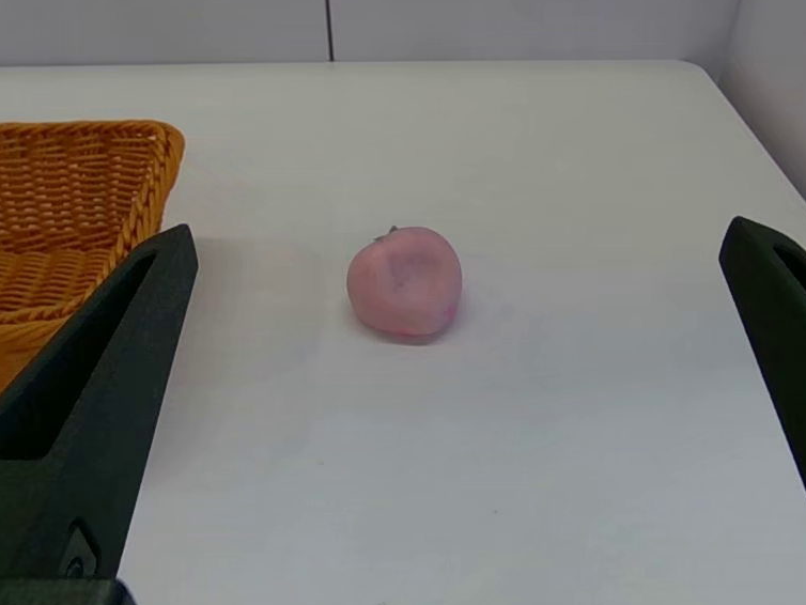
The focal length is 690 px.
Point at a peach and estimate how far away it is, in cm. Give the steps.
Location: (404, 280)
Edges: (346, 282), (461, 282)
Apparent size = 461 - 346 = 115 px
True size ~ 6.0 cm
Distance = focal length * true size / apparent size = 690 * 6.0 / 115 = 36.0 cm
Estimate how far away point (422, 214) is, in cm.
47.4
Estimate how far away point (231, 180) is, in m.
0.519
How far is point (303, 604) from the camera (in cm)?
26.4
